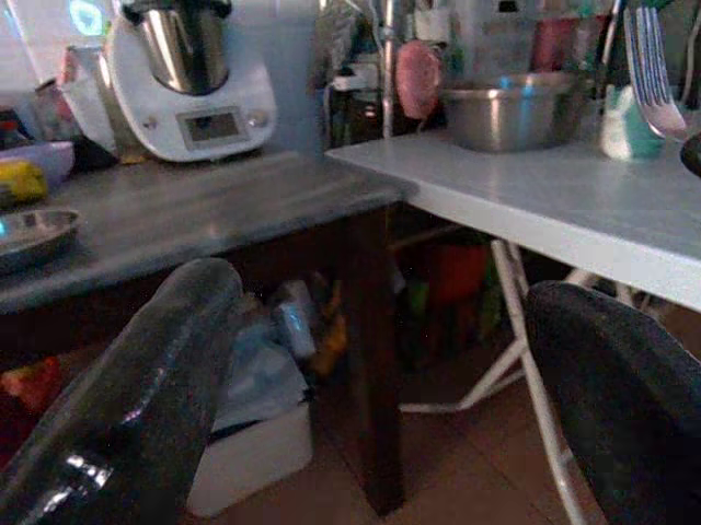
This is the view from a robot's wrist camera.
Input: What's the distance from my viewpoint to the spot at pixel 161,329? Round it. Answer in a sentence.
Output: That's 7 centimeters.
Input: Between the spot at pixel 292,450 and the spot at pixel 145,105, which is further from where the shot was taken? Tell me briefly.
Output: Probably the spot at pixel 292,450.
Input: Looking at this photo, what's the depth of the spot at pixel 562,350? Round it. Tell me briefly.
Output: 9 centimeters, roughly.
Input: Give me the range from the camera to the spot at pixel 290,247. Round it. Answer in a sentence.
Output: It's about 55 centimeters away.
